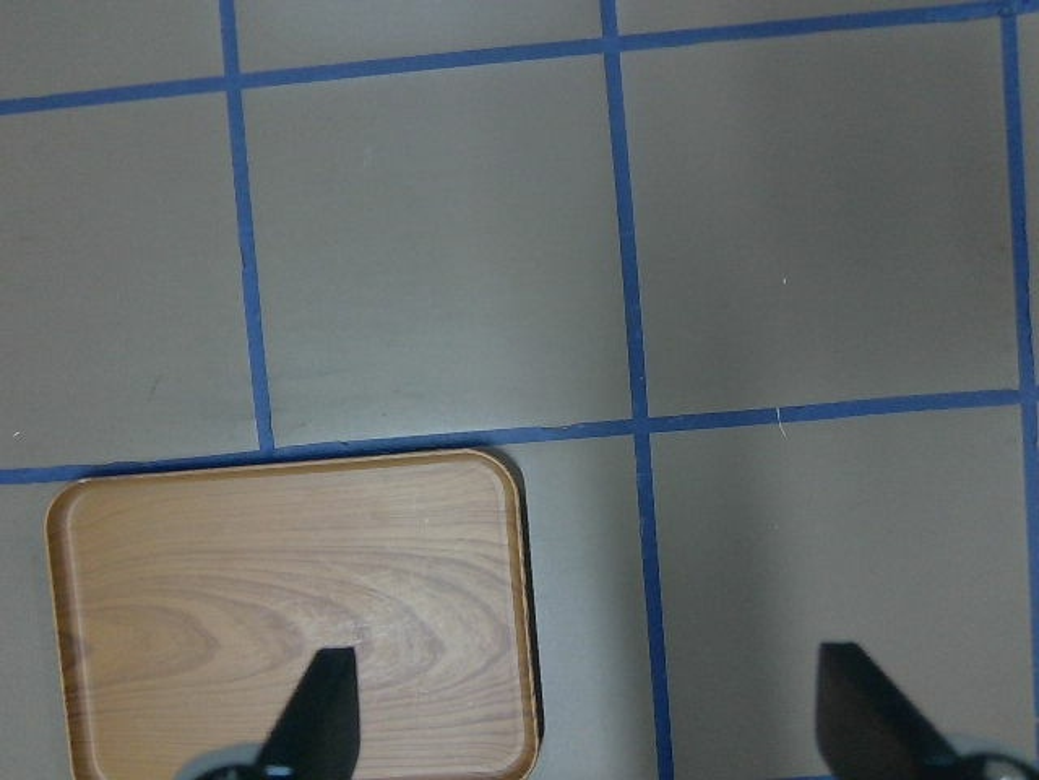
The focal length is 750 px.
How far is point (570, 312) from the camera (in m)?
0.481
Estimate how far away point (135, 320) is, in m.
0.492
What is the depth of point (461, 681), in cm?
49.0
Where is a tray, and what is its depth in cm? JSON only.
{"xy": [203, 584], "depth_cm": 49.4}
